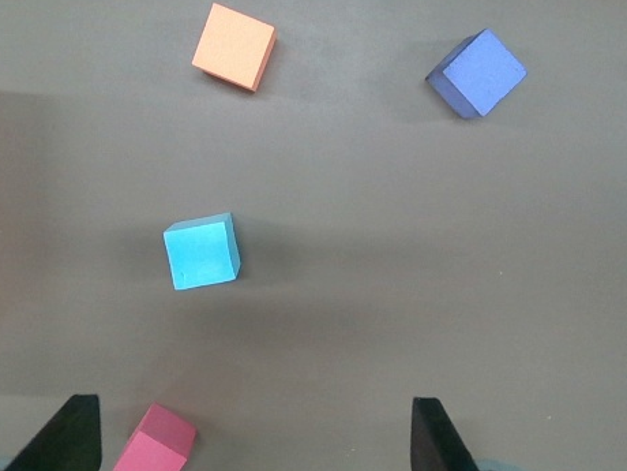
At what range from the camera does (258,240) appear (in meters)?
0.574

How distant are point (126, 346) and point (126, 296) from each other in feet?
0.188

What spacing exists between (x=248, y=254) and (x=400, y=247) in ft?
0.543

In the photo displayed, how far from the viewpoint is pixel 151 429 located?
56.3 centimetres

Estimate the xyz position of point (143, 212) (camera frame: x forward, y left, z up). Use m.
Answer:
(0.561, 0.183, 0.025)

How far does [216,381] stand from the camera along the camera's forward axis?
60.3cm

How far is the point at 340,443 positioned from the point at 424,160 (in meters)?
0.338

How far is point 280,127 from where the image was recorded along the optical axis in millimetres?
552

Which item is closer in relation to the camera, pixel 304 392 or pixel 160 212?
pixel 160 212

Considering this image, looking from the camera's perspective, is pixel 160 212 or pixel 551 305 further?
pixel 551 305

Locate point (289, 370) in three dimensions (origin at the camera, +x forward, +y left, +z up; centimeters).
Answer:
(60.5, 2.7, -15.2)

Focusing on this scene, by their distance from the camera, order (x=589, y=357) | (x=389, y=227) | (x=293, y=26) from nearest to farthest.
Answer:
1. (x=293, y=26)
2. (x=389, y=227)
3. (x=589, y=357)

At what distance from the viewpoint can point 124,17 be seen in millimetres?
520

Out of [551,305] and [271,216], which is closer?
[271,216]

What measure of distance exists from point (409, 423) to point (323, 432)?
0.328 ft

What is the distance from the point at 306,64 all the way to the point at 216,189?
0.161 metres

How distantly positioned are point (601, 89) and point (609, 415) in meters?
0.375

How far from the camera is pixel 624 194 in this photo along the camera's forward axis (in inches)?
23.13

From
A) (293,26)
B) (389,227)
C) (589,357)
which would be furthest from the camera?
(589,357)

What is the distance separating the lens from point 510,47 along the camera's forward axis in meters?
0.550

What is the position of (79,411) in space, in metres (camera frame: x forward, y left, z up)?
(0.138, 0.062, -0.046)

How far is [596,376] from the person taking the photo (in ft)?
2.061

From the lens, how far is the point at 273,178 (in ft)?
1.843
